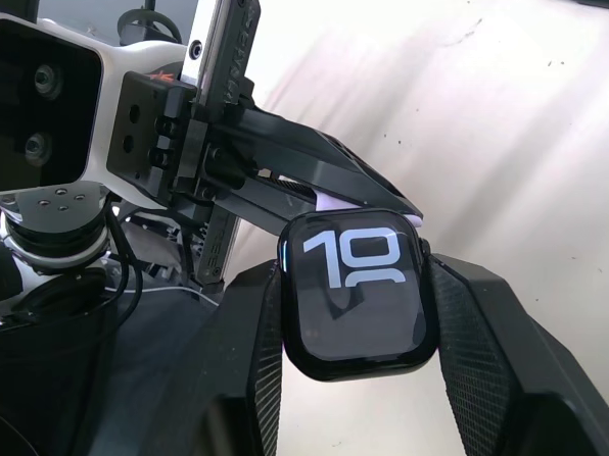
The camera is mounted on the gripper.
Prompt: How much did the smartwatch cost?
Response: Can't tell from the photo

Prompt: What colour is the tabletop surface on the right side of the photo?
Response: White or off-white

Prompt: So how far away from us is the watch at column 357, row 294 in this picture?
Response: About 9.1 cm.

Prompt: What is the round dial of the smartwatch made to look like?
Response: It isn't round; its face is a rounded square

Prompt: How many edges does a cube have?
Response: A cube has 12 edges.

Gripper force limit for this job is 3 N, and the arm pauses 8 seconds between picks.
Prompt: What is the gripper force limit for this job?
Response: 3 N

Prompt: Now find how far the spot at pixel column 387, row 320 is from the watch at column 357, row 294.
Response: I get 0.9 cm.

